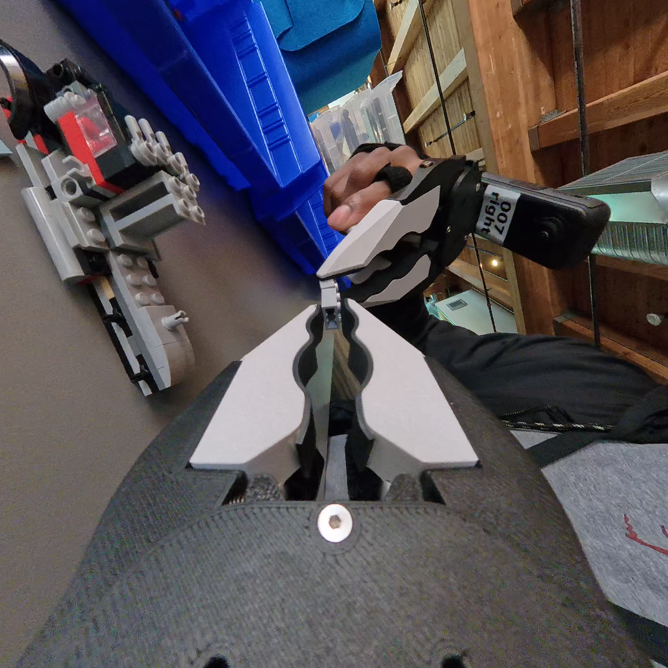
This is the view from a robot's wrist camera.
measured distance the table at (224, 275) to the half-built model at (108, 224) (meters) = 0.116
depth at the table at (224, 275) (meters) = 0.220
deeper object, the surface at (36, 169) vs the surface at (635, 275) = surface at (635, 275)
